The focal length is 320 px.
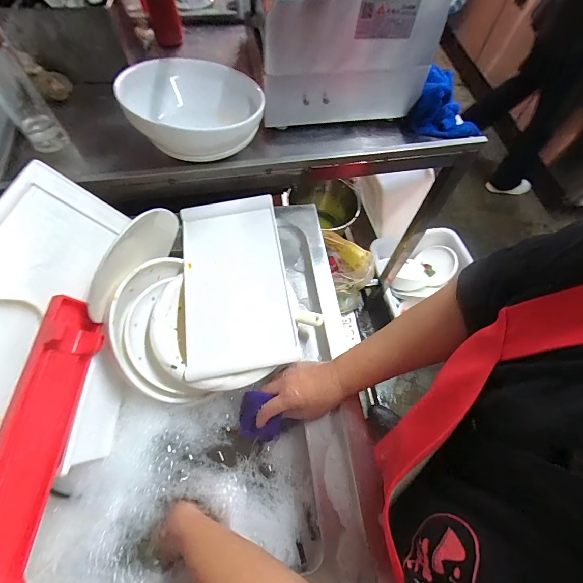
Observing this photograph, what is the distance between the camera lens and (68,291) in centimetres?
55.6

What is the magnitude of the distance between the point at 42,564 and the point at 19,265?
428 millimetres

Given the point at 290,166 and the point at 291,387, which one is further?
the point at 290,166

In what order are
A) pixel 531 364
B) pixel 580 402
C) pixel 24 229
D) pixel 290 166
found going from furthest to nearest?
pixel 290 166, pixel 24 229, pixel 531 364, pixel 580 402

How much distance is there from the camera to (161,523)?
0.459 m

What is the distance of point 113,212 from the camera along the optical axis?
1.769 ft

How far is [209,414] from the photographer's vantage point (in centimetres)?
51.4

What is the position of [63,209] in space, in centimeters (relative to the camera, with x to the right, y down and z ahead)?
(-35.3, -12.7, 48.8)

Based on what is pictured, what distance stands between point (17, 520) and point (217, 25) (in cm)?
107.7

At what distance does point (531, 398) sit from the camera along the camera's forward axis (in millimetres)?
207

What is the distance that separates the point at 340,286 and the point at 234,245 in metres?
0.550

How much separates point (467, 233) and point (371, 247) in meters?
0.709

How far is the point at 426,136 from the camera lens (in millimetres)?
686

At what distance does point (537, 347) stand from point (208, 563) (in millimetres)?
383

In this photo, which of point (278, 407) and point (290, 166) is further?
point (290, 166)

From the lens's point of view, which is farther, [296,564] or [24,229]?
[24,229]

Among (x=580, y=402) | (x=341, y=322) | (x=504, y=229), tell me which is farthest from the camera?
(x=504, y=229)

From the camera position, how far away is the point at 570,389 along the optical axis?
18.7 centimetres

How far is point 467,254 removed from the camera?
130.6cm

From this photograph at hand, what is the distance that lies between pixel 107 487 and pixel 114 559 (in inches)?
3.49

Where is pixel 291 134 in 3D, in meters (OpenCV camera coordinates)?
(0.001, -0.329, 0.663)

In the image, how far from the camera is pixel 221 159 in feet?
1.884

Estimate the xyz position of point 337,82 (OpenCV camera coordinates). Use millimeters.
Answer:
(87, -395, 597)
